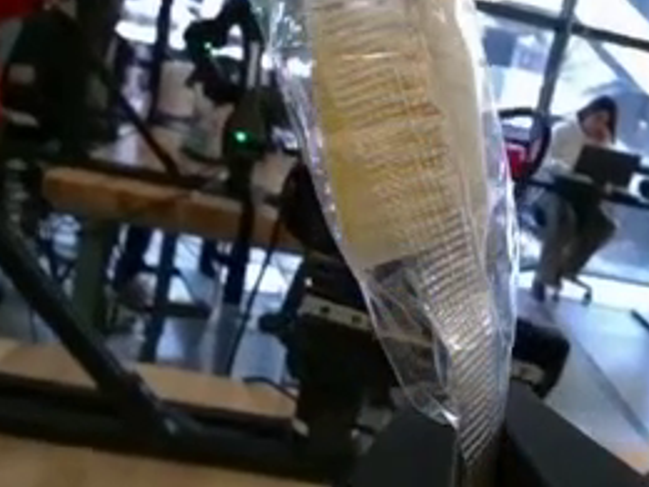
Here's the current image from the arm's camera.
1. Roughly how far is the shaft near (475, 435) from the spot at pixel (96, 148) in the actual scene?
73.1in
2. Which is closer to the camera if you compare the spot at pixel (390, 153) and the spot at pixel (585, 53)?
the spot at pixel (390, 153)
3. How far into the scene is the wrapped toothbrush near (390, 98), counting from the camera?
3.7in
4. Between the spot at pixel (585, 53) and the wrapped toothbrush near (390, 98), how far is it?
178.3in
5. Find the real distance, not the image one, between the spot at pixel (597, 96) and the spot at pixel (532, 465).
179.9in
6. From the spot at pixel (390, 153), how far is the spot at pixel (78, 355)?
23.3in
7. Along the viewing direction, how far away is the shaft near (475, 435)?
3.6in
8. The spot at pixel (96, 148) is how far from the camera?
73.3in
